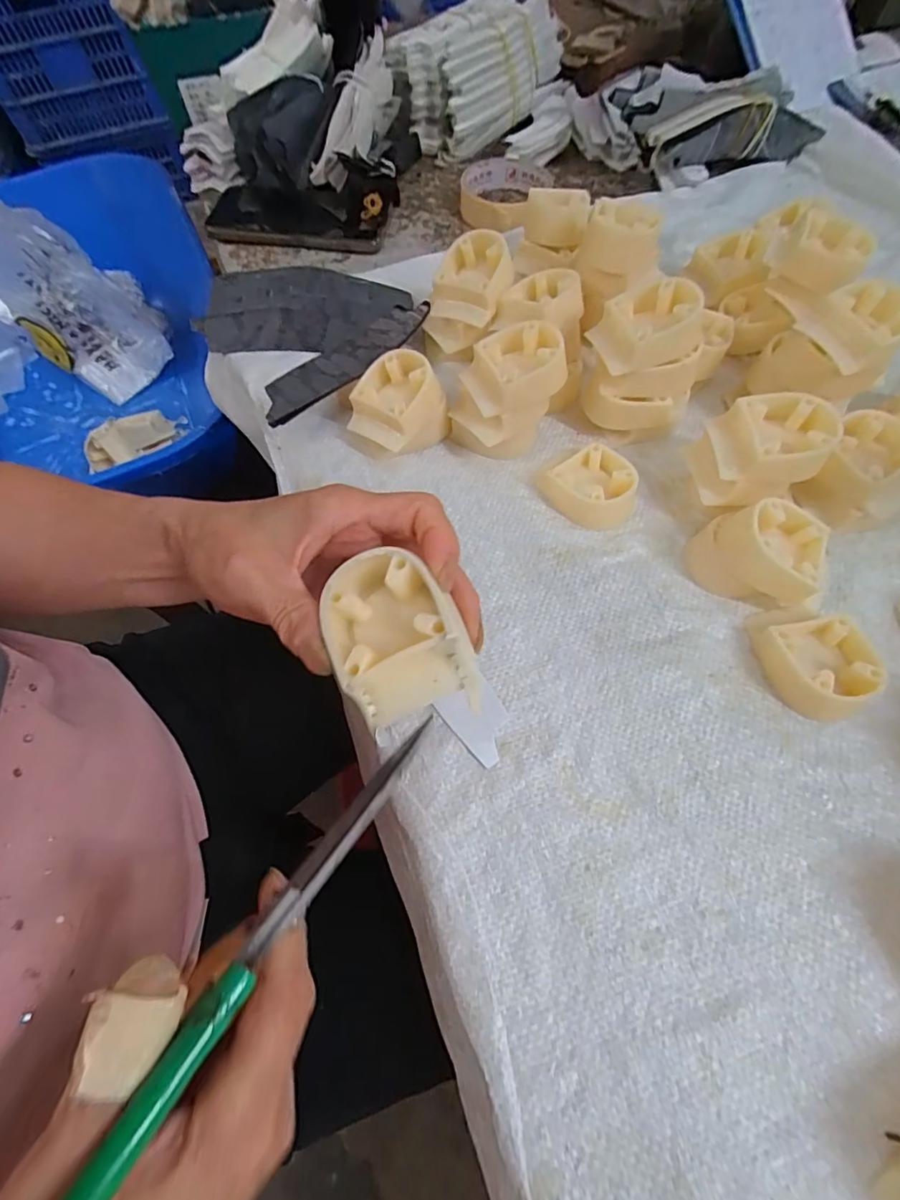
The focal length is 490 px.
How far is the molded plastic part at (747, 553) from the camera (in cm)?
28.0
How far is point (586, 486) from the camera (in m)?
0.303
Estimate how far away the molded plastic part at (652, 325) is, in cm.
30.0
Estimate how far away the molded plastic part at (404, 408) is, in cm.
33.0
